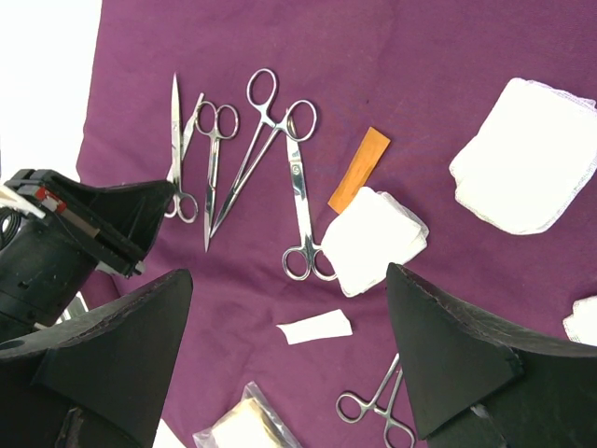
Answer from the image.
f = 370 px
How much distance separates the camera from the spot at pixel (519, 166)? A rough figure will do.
0.20 m
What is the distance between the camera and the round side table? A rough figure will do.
This photo doesn't show any round side table.
